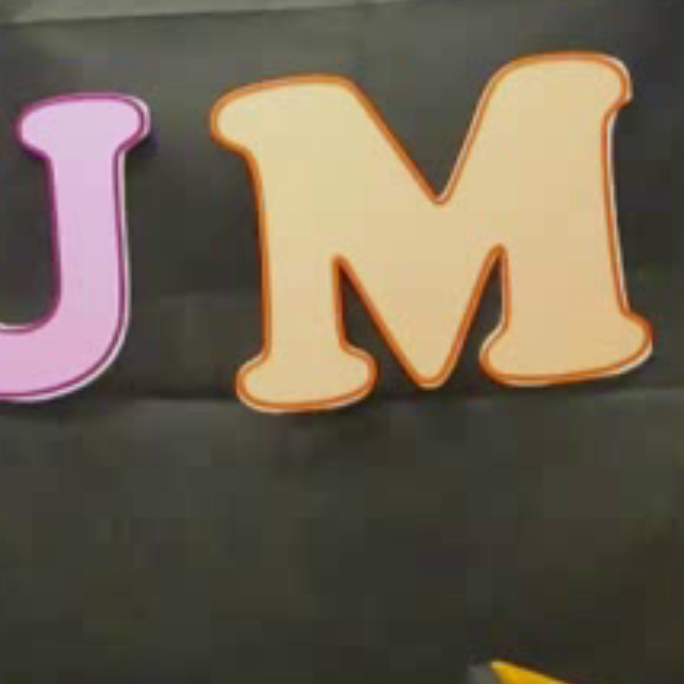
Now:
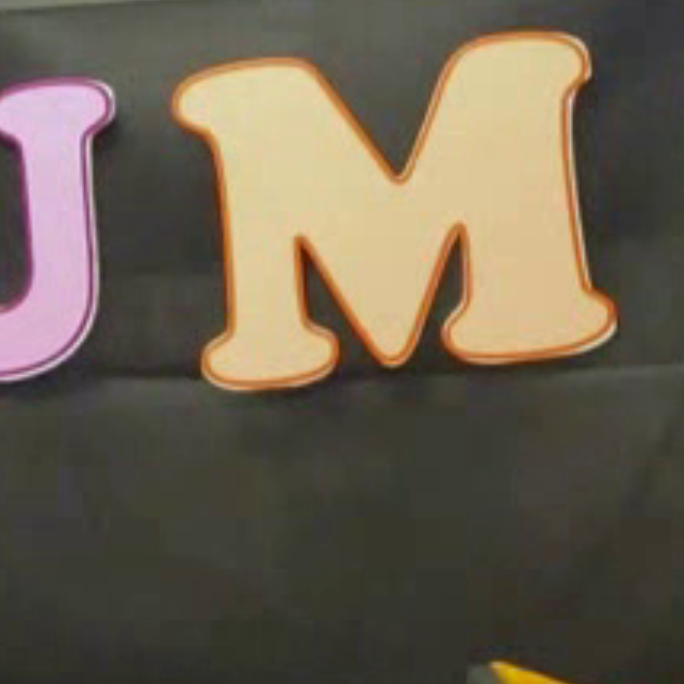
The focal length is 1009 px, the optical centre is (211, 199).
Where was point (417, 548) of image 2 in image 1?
[452, 570]
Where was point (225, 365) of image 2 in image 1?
[260, 387]
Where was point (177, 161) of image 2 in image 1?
[213, 178]
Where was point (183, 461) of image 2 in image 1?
[214, 483]
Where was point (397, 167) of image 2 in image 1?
[438, 188]
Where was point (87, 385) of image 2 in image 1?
[115, 405]
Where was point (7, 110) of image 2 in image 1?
[36, 123]
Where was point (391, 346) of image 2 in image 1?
[429, 368]
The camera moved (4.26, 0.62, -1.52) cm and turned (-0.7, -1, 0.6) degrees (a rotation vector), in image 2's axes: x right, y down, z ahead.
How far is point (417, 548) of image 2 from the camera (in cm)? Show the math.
Same point in image 1: (452, 570)
Lens distortion: too large to triangulate
Depth ≈ 74.7 cm
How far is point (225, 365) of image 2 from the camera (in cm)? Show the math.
Same point in image 1: (260, 387)
Lens distortion: too large to triangulate
Depth ≈ 80.1 cm
